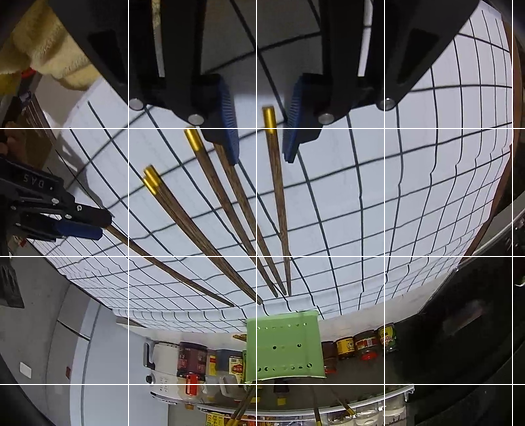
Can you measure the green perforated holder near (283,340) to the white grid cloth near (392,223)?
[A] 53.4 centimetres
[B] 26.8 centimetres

[B] 26.8 centimetres

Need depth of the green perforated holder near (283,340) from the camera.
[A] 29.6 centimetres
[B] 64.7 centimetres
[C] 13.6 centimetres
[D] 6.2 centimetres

[A] 29.6 centimetres

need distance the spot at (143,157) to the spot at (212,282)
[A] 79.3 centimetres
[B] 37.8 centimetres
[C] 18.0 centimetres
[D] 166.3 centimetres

[C] 18.0 centimetres

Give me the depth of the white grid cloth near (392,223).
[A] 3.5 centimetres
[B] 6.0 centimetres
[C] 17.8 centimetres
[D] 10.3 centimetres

[C] 17.8 centimetres

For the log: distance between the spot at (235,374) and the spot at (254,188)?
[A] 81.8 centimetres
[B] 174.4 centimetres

[A] 81.8 centimetres

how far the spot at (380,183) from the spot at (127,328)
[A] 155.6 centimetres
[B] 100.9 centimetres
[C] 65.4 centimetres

[B] 100.9 centimetres

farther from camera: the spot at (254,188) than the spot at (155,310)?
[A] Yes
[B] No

[B] No

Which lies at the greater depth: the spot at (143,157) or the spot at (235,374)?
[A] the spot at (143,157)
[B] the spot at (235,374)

[B] the spot at (235,374)

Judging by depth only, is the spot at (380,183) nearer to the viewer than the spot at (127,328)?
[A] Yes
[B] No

[A] Yes

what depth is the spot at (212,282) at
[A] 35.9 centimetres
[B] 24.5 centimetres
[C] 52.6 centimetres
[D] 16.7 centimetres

[B] 24.5 centimetres

